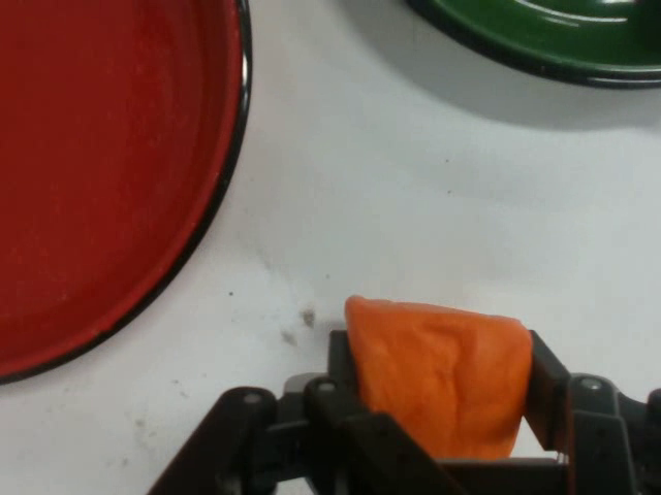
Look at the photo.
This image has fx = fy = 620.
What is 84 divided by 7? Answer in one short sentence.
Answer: 84 divided by 7 is 12.
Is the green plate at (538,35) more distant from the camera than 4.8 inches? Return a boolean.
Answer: true
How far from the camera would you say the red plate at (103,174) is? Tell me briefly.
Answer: The red plate at (103,174) sits 9.7 inches from the camera.
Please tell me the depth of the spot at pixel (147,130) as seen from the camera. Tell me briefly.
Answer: The estimated depth of the spot at pixel (147,130) from the camera is 9.6 inches.
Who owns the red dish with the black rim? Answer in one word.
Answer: Unknown
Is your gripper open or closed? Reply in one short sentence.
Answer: My gripper is closed around an orange object.
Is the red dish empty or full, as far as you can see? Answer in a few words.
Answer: Empty, as far as visible
